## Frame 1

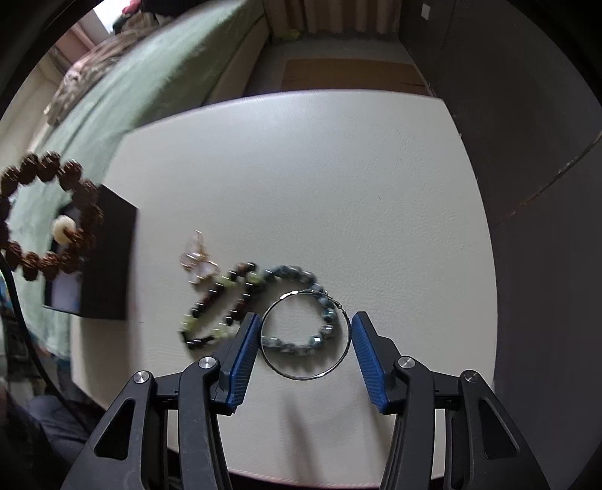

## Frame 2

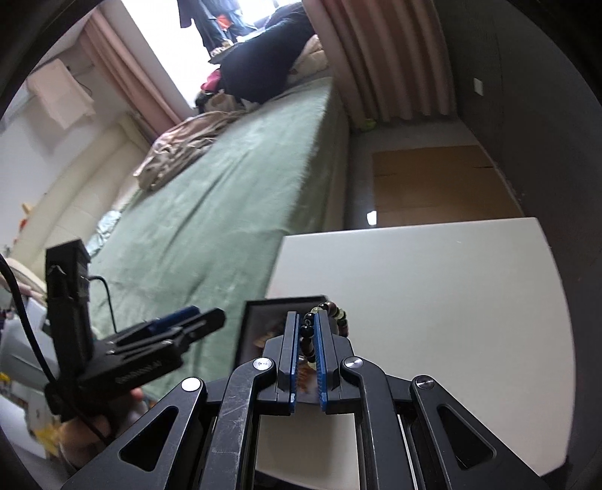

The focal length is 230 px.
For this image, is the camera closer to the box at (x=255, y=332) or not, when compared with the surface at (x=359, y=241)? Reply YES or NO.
YES
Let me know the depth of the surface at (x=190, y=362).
32 centimetres
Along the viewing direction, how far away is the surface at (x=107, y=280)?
71 centimetres
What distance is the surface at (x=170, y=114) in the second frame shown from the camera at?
149 centimetres
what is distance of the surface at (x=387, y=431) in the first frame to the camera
12 centimetres
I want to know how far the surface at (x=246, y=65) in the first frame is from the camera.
68 centimetres
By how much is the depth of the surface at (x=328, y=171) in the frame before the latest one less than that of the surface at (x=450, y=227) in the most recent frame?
11 centimetres
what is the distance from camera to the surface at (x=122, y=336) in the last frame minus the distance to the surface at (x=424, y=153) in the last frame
-90 centimetres
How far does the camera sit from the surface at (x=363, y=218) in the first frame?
16 centimetres
